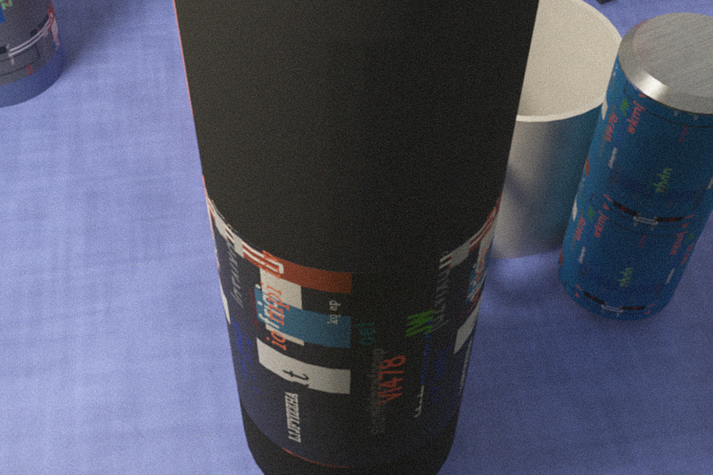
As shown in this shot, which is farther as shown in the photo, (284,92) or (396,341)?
(396,341)

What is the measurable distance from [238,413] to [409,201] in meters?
0.195

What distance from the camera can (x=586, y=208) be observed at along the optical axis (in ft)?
1.304

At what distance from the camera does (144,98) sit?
519 millimetres

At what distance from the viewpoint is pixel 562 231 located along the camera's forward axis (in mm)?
454

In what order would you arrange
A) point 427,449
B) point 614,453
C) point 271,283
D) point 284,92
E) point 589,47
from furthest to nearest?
point 589,47 > point 614,453 > point 427,449 > point 271,283 > point 284,92

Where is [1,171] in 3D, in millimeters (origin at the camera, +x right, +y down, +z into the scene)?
(-176, -33, 485)

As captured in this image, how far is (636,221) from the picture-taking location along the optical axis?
0.378m

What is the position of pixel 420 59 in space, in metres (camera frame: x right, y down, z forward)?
(0.013, -0.037, 0.201)

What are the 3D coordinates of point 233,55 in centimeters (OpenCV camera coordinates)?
(-2.6, -3.9, 20.9)

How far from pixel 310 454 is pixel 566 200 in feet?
0.558

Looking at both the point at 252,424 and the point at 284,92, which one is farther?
the point at 252,424

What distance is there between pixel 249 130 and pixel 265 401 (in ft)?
0.431

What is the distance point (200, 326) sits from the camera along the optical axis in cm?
42.9

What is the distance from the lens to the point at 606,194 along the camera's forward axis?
380mm

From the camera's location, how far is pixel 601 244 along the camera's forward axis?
1.307 feet

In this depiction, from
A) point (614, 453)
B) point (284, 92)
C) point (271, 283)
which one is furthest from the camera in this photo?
point (614, 453)

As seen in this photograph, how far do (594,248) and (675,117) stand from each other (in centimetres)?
8.3

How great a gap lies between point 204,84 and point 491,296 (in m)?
0.242

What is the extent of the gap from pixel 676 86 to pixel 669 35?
27 mm

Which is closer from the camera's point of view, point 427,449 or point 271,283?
point 271,283

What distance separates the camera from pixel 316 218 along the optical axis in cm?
24.0

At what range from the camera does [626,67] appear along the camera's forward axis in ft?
1.125
